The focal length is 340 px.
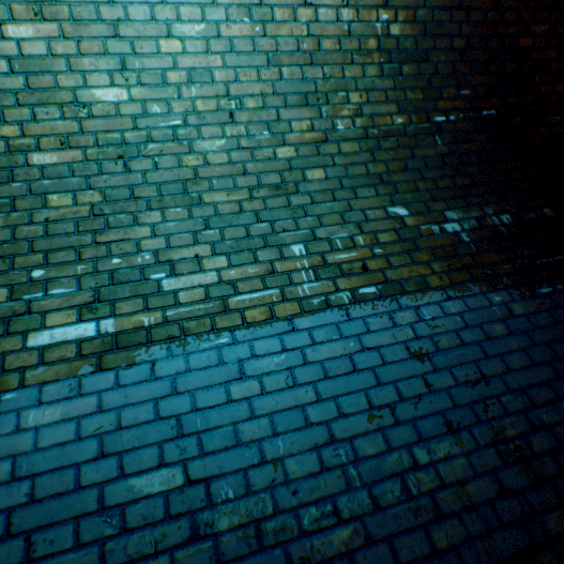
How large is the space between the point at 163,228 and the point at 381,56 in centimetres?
206

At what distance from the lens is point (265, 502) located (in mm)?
1270

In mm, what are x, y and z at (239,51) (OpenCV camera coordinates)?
(-290, -1517, 2370)

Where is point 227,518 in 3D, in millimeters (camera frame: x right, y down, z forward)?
(-206, 889, 1223)

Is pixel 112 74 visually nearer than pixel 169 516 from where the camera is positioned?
No

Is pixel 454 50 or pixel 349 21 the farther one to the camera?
pixel 454 50

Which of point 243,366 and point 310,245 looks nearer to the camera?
point 243,366

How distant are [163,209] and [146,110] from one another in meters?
0.67

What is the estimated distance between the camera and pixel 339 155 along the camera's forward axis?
2.45 meters

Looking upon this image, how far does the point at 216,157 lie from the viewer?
7.36 ft

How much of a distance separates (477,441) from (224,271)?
1473 mm

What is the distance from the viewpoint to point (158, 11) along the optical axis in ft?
7.28

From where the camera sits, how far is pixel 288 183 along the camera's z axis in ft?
7.51

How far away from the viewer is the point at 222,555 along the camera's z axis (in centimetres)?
115

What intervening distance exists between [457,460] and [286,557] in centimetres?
82

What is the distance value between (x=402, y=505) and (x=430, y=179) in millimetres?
2092

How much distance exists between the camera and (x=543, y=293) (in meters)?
2.09

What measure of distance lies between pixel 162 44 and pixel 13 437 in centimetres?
233

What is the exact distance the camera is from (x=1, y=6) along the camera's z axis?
1.99 metres

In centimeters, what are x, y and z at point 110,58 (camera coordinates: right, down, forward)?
(-105, -136, 216)

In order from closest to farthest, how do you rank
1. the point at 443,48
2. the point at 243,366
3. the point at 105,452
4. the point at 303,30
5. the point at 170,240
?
the point at 105,452, the point at 243,366, the point at 170,240, the point at 303,30, the point at 443,48

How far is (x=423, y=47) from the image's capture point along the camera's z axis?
274 centimetres

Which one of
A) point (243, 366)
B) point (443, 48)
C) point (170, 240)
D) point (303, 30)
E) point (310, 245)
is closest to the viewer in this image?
point (243, 366)
